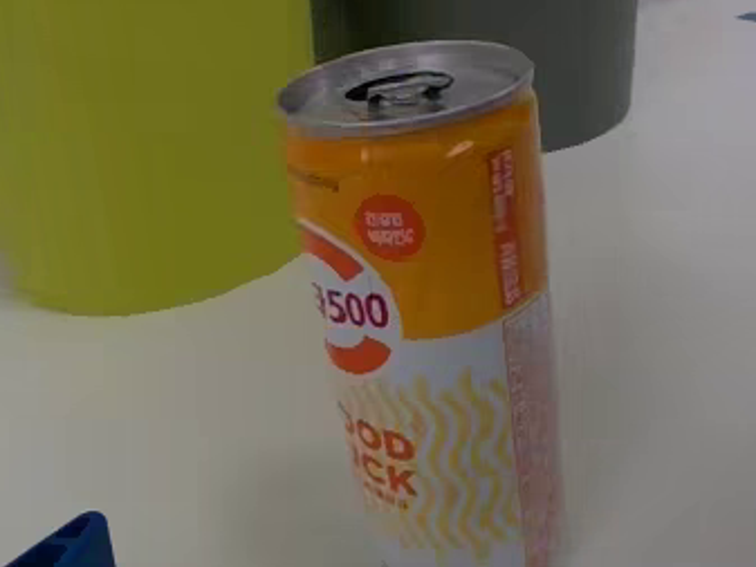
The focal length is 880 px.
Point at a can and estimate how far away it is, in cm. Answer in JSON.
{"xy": [425, 332], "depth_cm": 17.4}
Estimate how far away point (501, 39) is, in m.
0.443
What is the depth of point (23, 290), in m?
0.398
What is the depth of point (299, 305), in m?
0.371
